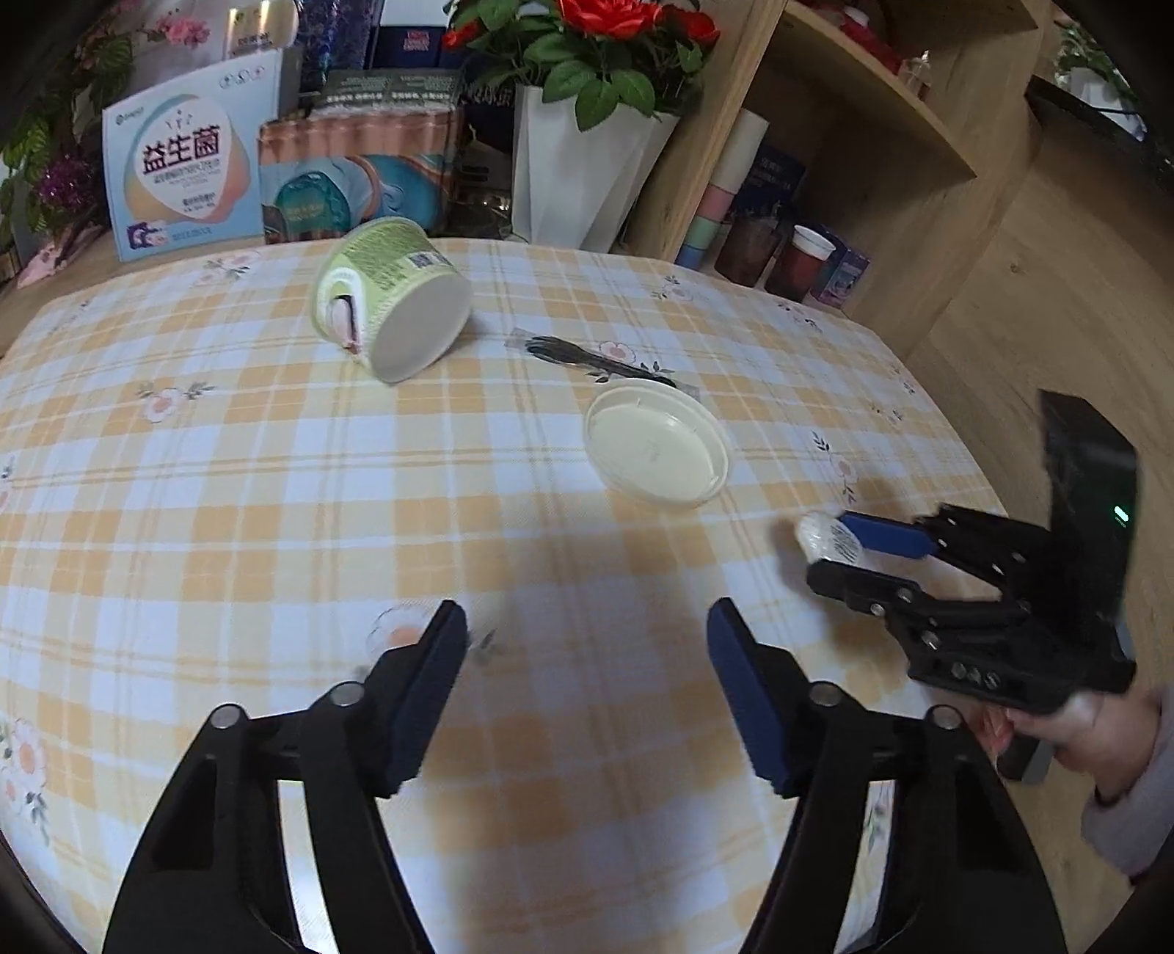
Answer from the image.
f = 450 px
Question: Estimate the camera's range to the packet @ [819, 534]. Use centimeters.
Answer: around 19.2 cm

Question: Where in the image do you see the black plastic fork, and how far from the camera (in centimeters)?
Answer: [588, 357], 29.1 cm

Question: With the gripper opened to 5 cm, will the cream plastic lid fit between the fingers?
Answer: no

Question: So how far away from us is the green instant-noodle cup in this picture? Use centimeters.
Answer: around 18.4 cm

